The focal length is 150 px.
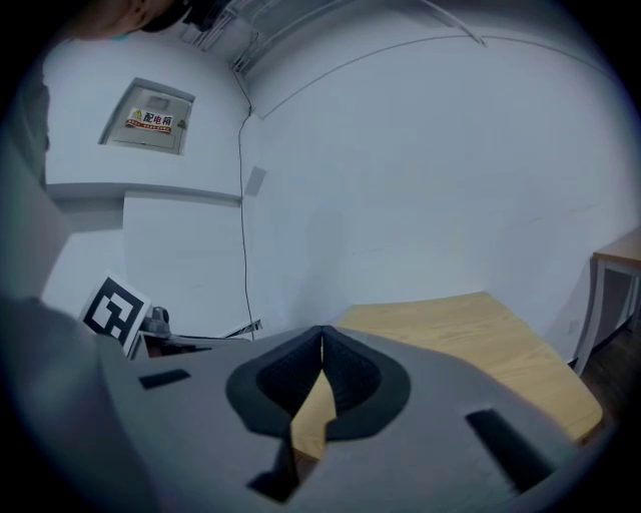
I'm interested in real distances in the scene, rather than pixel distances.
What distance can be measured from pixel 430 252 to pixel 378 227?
235 mm

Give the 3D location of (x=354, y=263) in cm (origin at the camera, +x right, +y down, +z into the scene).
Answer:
(14.6, 4.5, 68.1)

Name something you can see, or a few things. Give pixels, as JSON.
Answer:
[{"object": "table", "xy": [471, 332]}]

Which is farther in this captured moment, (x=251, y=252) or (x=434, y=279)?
(x=251, y=252)

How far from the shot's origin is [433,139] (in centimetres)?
45.3

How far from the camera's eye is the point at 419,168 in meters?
0.503

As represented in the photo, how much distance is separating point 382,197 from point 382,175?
0.098 meters

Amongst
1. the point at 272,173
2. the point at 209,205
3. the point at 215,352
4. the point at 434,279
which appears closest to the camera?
the point at 215,352

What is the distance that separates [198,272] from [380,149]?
1046 millimetres

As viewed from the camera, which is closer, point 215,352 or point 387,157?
point 215,352

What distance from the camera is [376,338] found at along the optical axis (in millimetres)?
86

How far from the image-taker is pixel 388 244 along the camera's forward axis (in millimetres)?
602

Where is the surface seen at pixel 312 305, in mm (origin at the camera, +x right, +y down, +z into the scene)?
(-51, 289, 813)

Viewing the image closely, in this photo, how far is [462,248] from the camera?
0.458m

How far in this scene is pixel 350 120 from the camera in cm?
60.8

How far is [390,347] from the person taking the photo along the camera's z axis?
0.074m

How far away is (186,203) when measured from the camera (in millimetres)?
621

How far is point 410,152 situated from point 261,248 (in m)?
0.981
